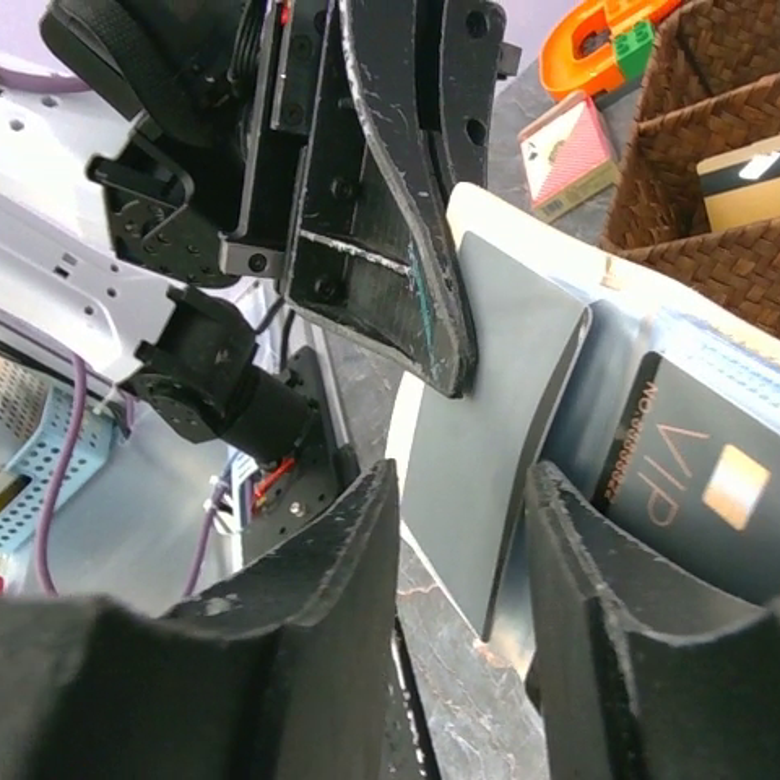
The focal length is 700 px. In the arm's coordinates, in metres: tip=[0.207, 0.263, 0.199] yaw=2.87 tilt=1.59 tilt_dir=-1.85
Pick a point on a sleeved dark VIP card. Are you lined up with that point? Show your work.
Sleeved dark VIP card: at (714, 488)
Going straight down, the gripper lands at: (504, 504)
Gap right in the image ≈ 0.049 m
Gap up in the image ≈ -0.021 m (as if seen from straight overhead; perspective puts the point's pixel above the landing spot)
Image right, in the arm's axes = (cos(yaw), sin(yaw)) = (cos(2.87), sin(2.87)) = (-0.963, 0.268)
Image up, in the arm's axes = (-sin(yaw), cos(yaw)) = (-0.268, -0.963)
Move = gap right × image right + gap up × image up = 0.049 × (-0.963, 0.268) + (-0.021) × (-0.268, -0.963) = (-0.042, 0.033) m
Goal = tip + move = (0.207, 0.263) + (-0.042, 0.033) = (0.165, 0.296) m
Length of the move = √((-0.042)² + 0.033²) = 0.053 m
Lined up (within 0.02 m)? 0.053 ≥ 0.02, so no
